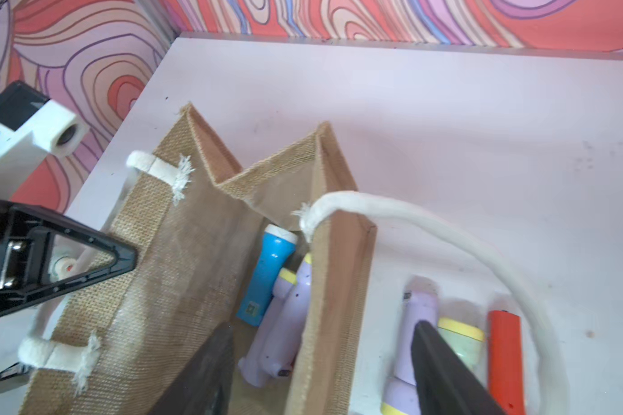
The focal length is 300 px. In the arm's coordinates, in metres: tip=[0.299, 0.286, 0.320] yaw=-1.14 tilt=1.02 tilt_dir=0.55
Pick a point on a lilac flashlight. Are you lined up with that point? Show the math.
Lilac flashlight: pixel (285, 319)
Spot straight below the gripper: (377, 358)
Offset right in the picture ≈ -0.096 m
Offset up in the picture ≈ 0.034 m
Picture right, in the arm's axes = (cos(yaw), sin(yaw)) = (cos(-1.14), sin(-1.14)) = (0.418, -0.909)
Picture up, in the arm's axes = (-sin(yaw), cos(yaw)) = (0.909, 0.418)
Move = offset right · picture right + offset up · picture up = -0.096 · (0.418, -0.909) + 0.034 · (0.909, 0.418) = (-0.009, 0.101) m
Goal = tip + move = (0.299, 0.286) + (-0.009, 0.101) = (0.290, 0.387) m
Length of the move = √((-0.009)² + 0.101²) = 0.101 m
Lined up (within 0.02 m)? 0.101 ≥ 0.02, so no
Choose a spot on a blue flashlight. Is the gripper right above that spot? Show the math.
Blue flashlight: pixel (267, 280)
Spot straight below the gripper: (377, 358)
Offset right in the picture ≈ -0.131 m
Offset up in the picture ≈ 0.079 m
Picture right, in the arm's axes = (cos(yaw), sin(yaw)) = (cos(-1.14), sin(-1.14)) = (0.418, -0.909)
Picture up, in the arm's axes = (-sin(yaw), cos(yaw)) = (0.909, 0.418)
Move = offset right · picture right + offset up · picture up = -0.131 · (0.418, -0.909) + 0.079 · (0.909, 0.418) = (0.017, 0.152) m
Goal = tip + move = (0.299, 0.286) + (0.017, 0.152) = (0.316, 0.438) m
Length of the move = √(0.017² + 0.152²) = 0.153 m
Lined up (within 0.02 m)? 0.153 ≥ 0.02, so no
